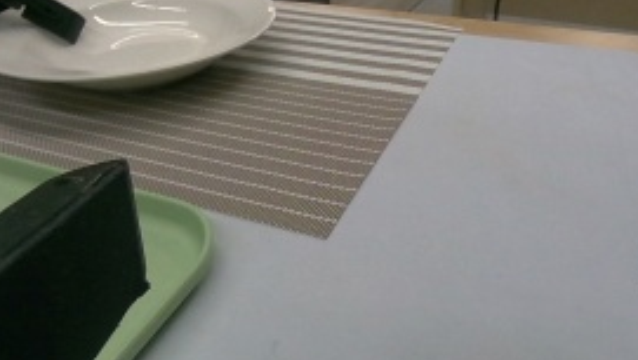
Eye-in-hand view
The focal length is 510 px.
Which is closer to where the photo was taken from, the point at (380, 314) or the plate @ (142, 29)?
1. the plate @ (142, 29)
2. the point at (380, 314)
2.
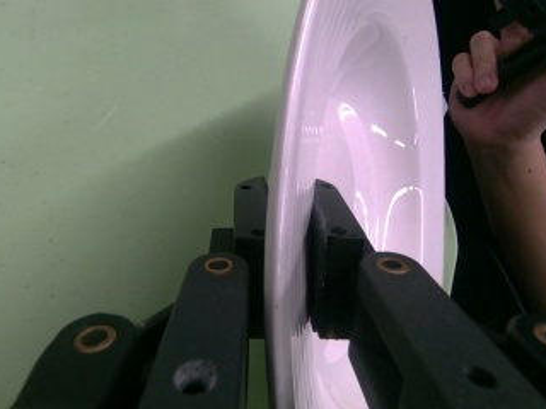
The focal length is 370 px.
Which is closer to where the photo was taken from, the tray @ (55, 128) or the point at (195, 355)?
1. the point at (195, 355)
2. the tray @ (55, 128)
1.
